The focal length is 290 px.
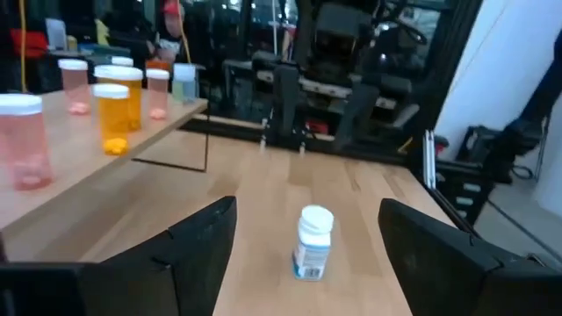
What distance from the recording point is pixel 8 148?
19.1 cm

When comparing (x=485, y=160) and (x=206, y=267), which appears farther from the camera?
(x=485, y=160)

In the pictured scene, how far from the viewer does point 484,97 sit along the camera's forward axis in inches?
88.67

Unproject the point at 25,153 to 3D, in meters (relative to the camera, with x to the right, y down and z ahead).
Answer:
(-0.181, -0.005, 0.197)

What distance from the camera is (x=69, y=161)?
0.236m

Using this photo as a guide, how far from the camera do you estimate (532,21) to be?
201.9 centimetres

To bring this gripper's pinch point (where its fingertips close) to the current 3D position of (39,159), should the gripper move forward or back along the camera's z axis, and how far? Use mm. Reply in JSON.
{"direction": "forward", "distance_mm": 95}

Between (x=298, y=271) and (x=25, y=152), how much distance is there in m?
0.288

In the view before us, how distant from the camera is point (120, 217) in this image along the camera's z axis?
39.9 cm

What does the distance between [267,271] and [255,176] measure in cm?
24.8

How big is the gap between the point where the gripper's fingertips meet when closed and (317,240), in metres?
0.239

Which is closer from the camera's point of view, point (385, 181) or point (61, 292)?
point (61, 292)

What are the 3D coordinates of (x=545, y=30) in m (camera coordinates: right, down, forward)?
(1.879, -0.935, 2.022)

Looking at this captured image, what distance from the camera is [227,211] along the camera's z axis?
0.093 meters

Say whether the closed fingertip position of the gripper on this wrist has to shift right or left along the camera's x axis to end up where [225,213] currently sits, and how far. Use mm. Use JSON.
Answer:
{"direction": "left", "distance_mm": 29}

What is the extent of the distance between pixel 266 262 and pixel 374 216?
0.232 metres

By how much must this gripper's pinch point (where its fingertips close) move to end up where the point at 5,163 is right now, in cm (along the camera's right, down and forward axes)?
(-21.8, -1.7, 10.1)

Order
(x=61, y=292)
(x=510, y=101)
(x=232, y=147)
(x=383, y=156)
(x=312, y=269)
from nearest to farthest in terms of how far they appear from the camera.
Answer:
(x=61, y=292)
(x=312, y=269)
(x=232, y=147)
(x=383, y=156)
(x=510, y=101)

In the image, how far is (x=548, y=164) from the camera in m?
1.834

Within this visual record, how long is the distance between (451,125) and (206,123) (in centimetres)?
229.4

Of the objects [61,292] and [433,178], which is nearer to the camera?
[61,292]

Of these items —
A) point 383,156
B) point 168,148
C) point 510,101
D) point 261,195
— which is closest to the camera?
point 261,195

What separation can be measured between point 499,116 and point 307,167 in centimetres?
238.1

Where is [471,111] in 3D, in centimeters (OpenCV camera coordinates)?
(154.2, -40.6, 230.5)

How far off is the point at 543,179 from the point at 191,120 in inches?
88.75

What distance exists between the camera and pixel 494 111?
7.446 feet

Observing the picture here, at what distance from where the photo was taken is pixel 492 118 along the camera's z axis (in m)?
2.295
